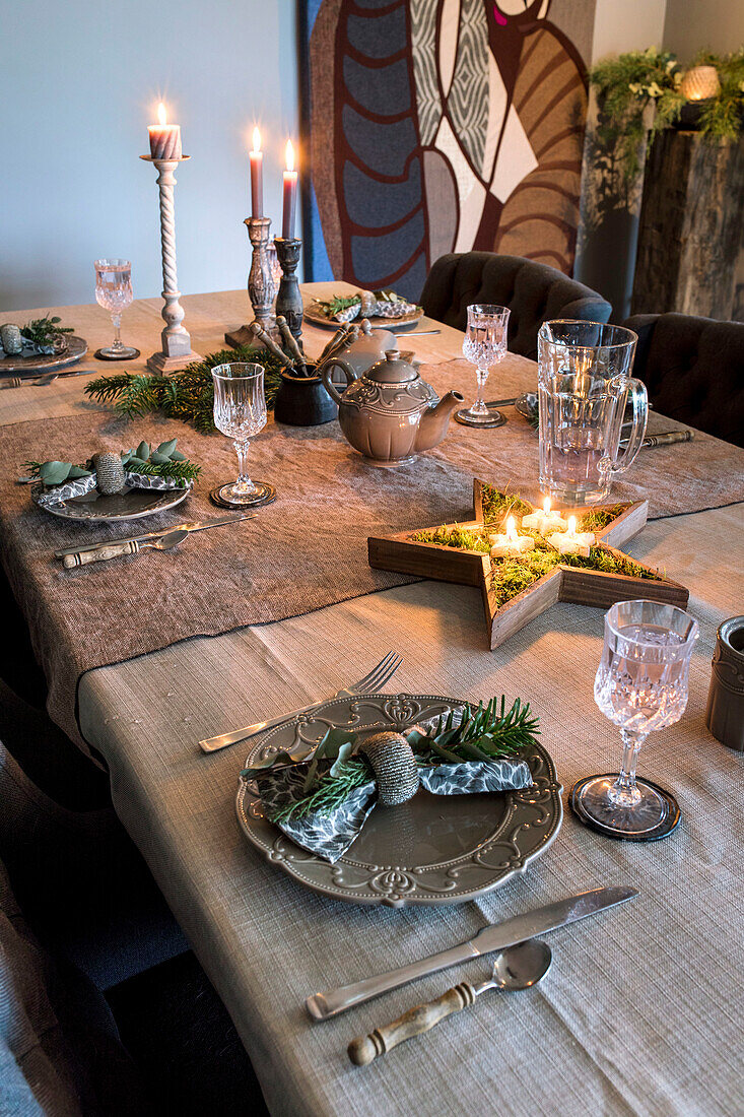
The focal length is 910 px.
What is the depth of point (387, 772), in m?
0.69
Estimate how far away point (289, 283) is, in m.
1.83
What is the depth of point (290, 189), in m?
1.83
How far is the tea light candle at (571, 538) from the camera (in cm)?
105.6
